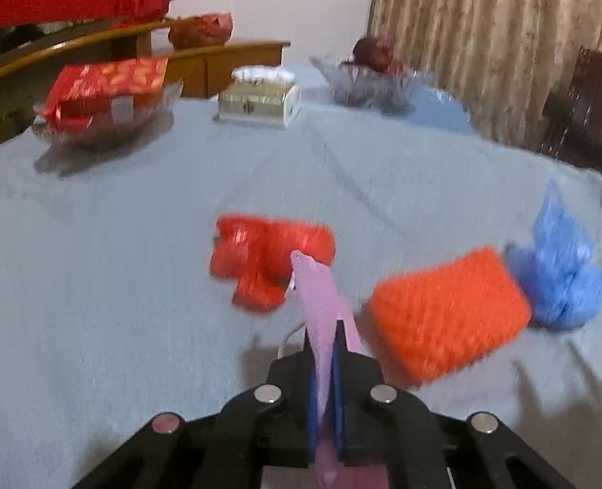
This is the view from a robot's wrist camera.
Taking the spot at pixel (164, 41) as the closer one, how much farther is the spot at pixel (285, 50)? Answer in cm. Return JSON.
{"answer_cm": 53.9}
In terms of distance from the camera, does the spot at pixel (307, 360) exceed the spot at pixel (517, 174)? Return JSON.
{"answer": false}
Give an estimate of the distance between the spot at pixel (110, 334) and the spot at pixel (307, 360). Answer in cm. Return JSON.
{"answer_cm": 16.4}
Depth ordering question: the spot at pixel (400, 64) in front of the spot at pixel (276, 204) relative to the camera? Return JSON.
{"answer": false}
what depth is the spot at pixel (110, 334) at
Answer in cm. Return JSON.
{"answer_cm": 18.8}
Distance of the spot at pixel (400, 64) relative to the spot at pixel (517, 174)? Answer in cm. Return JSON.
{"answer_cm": 38.5}
